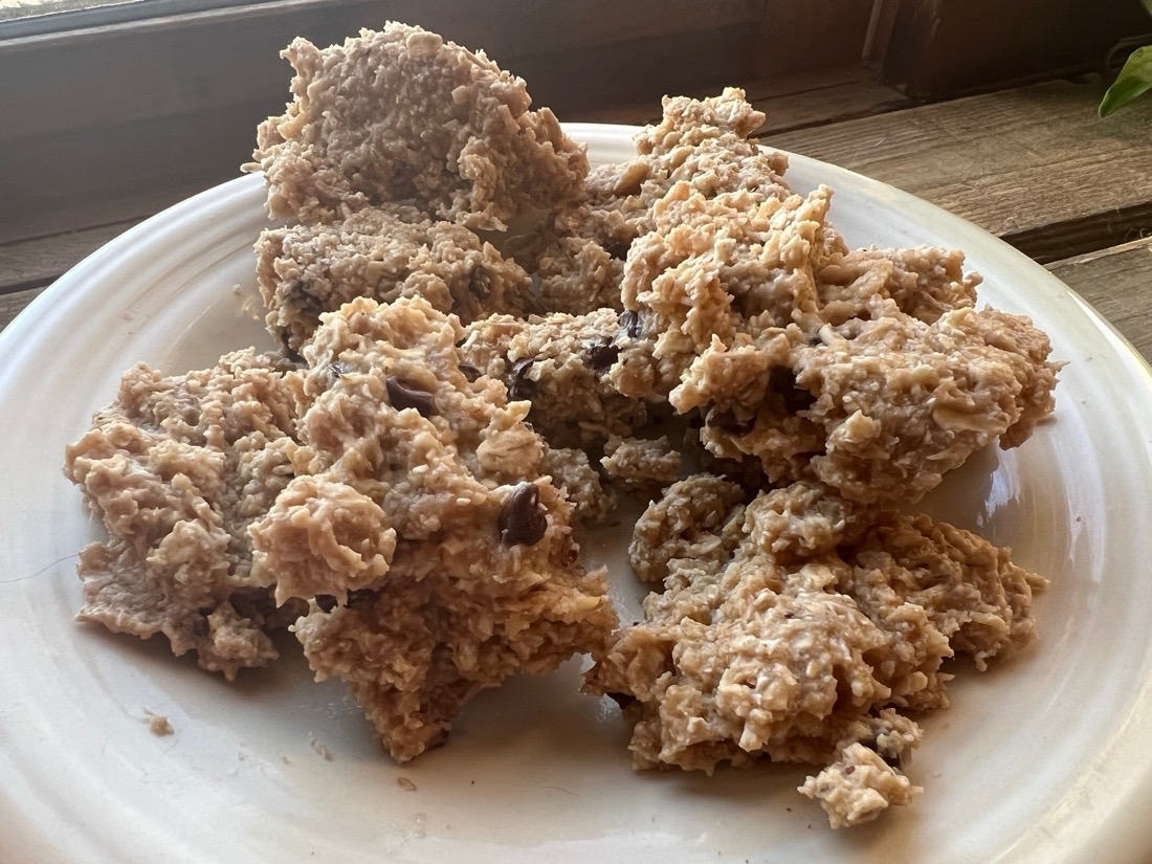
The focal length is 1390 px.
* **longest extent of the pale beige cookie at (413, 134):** 7.2 centimeters
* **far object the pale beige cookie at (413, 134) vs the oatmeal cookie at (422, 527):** the pale beige cookie
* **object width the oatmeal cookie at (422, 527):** 7.2 centimeters
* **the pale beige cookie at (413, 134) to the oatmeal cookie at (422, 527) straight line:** 11.1 centimeters
